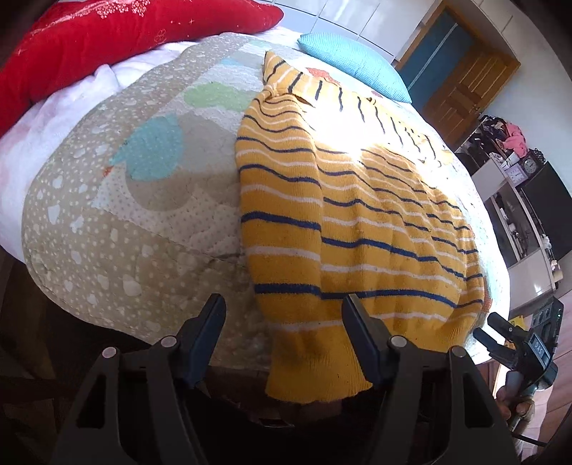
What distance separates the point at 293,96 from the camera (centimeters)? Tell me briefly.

Roughly 25.4 cm from the viewpoint.

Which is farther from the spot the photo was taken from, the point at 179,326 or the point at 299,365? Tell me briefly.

The point at 179,326.

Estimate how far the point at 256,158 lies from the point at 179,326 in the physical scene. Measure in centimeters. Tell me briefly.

Roughly 14.1 cm.

